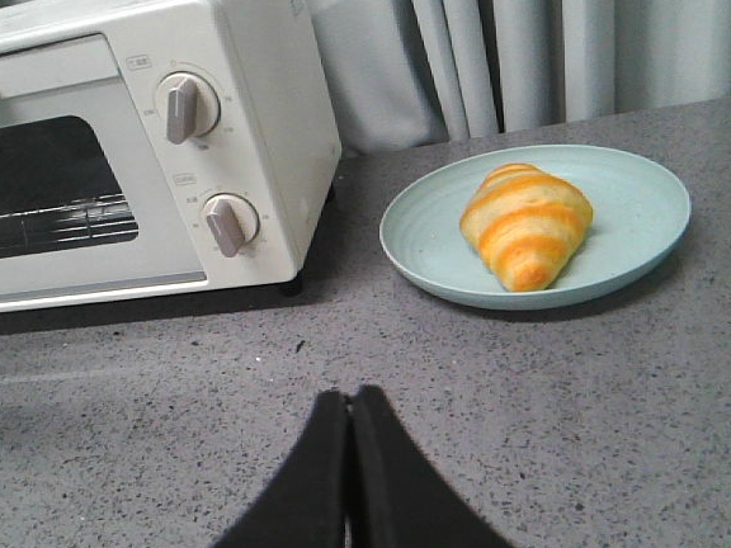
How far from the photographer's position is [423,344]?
36.7cm

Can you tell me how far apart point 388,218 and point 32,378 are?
0.268 meters

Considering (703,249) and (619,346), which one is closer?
(619,346)

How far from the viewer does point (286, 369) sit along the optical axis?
373 mm

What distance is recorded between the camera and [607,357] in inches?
12.91

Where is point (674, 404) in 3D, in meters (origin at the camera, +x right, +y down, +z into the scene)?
(0.143, 0.060, 0.294)

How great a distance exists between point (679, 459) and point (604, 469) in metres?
0.031

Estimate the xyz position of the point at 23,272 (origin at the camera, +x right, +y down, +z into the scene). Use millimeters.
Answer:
(-242, -1, 438)

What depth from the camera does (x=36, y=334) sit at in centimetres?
46.6

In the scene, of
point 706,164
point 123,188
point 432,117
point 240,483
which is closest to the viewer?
point 240,483

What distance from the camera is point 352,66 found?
62.8 centimetres

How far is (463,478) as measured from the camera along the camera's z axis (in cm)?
28.3

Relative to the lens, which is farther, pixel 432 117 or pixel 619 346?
pixel 432 117

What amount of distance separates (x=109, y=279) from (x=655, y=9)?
1.699 ft

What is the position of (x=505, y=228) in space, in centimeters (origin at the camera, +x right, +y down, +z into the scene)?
(8.7, -2.8, 38.6)

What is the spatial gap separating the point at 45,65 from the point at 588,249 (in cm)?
34.5

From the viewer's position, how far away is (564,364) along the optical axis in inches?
12.99

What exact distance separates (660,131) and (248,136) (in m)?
0.371

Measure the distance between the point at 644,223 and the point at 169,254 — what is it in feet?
1.030

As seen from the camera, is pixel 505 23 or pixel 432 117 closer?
pixel 505 23

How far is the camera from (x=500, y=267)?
1.250 ft

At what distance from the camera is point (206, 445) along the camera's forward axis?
333 mm

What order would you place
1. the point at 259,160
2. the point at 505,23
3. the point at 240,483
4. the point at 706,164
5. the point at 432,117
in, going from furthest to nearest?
the point at 432,117 > the point at 505,23 > the point at 706,164 > the point at 259,160 > the point at 240,483
